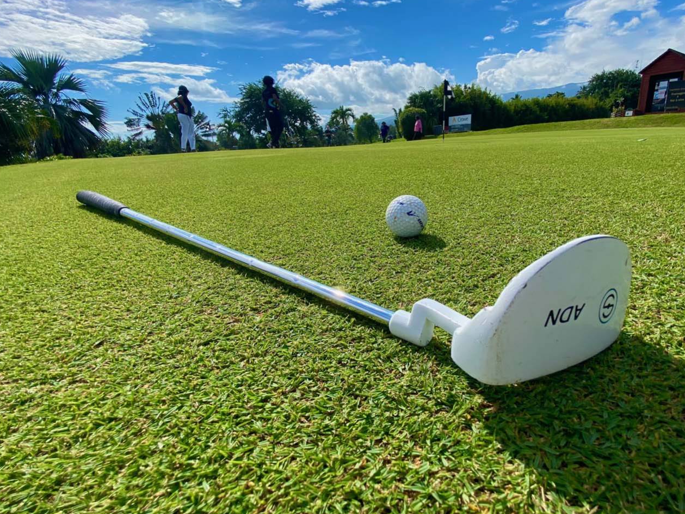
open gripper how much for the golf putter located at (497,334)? 10.5cm.
